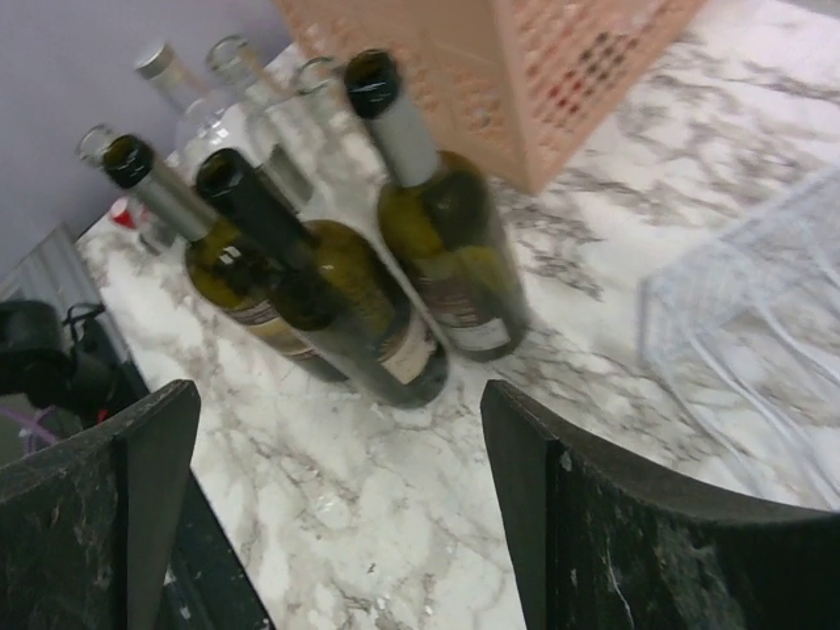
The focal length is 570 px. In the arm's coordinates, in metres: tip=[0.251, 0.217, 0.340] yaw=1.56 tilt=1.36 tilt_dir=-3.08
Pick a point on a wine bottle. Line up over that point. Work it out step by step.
Wine bottle: pixel (226, 265)
Spot straight below the gripper: (512, 533)
Gap right in the image: about -0.136 m
Gap up in the image: about 0.147 m
Image right, in the arm's axes = (cos(yaw), sin(yaw)) = (cos(1.56), sin(1.56)) = (0.011, 1.000)
Image up, in the arm's axes = (-sin(yaw), cos(yaw)) = (-1.000, 0.011)
Move = gap right * image right + gap up * image up = -0.136 * (0.011, 1.000) + 0.147 * (-1.000, 0.011) = (-0.148, -0.134) m
New position = tip + move = (0.251, 0.217) + (-0.148, -0.134) = (0.103, 0.083) m
Length of the move = sqrt((-0.148)^2 + (-0.134)^2) = 0.200 m
Lined up before moving (within 0.02 m)? 0.200 >= 0.02, so no
